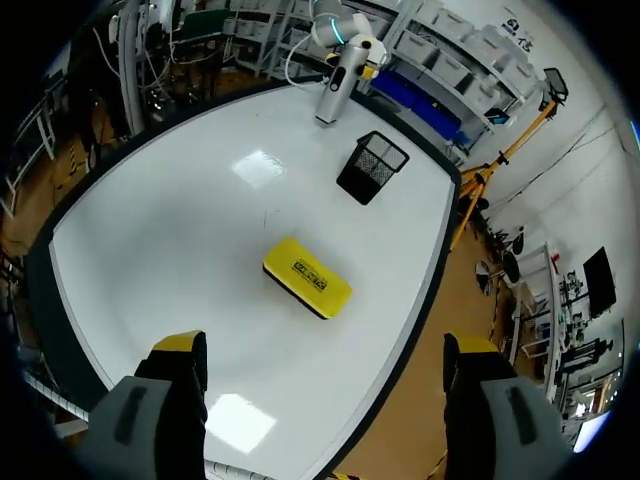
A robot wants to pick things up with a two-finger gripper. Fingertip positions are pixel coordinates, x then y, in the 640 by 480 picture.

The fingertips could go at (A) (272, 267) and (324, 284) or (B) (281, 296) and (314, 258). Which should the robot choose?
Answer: B

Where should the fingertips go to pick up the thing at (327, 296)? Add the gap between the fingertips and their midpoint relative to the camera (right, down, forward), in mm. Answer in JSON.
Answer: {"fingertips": [[308, 323], [337, 272]], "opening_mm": 81, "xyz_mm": [-3, 66, 262]}

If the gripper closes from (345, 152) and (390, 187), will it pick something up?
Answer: Yes

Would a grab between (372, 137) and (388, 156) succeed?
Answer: No

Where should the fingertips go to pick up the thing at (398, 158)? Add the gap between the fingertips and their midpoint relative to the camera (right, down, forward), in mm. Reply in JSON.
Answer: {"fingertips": [[346, 151], [388, 187]], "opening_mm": 89, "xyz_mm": [65, -119, 309]}

